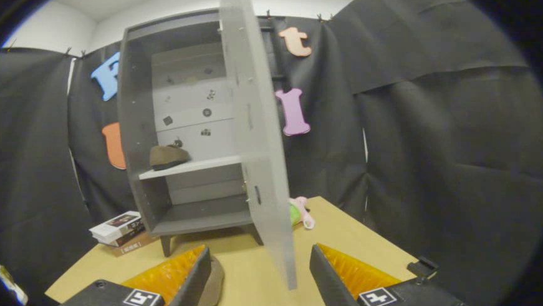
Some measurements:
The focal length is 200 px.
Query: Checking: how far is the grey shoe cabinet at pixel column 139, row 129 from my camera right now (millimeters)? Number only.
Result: 592
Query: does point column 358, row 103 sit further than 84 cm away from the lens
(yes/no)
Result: yes
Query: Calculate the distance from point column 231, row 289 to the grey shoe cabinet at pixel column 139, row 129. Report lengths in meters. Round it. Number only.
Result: 0.65
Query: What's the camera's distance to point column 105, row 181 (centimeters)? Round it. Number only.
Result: 82
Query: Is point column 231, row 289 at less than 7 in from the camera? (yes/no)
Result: no
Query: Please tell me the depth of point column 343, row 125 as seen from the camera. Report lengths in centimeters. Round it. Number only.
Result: 113
